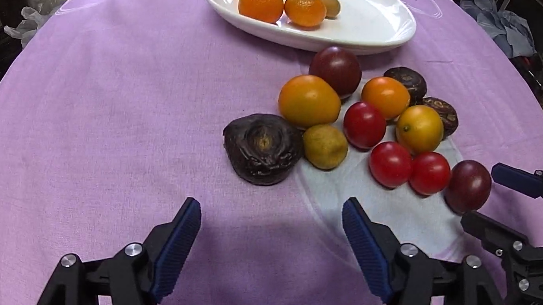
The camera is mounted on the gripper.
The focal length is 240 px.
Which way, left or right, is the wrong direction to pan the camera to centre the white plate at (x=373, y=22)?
Left.
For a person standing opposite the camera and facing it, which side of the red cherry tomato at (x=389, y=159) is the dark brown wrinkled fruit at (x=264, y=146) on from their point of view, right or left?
Right.
